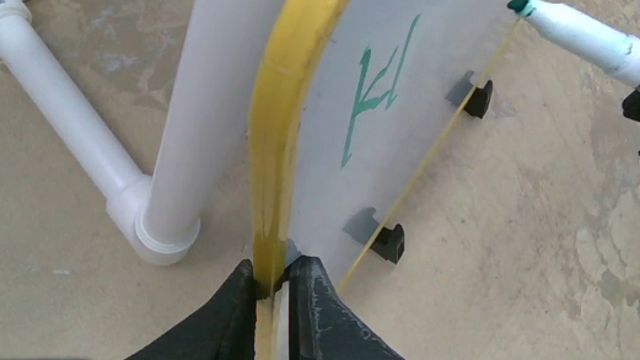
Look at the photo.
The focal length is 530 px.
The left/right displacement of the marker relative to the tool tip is 3 inches right.
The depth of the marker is 5 inches.
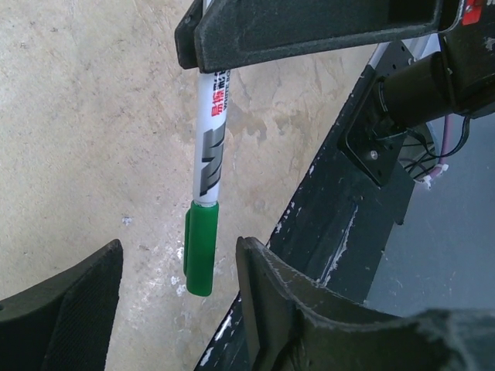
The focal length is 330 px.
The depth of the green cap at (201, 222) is 5 inches.
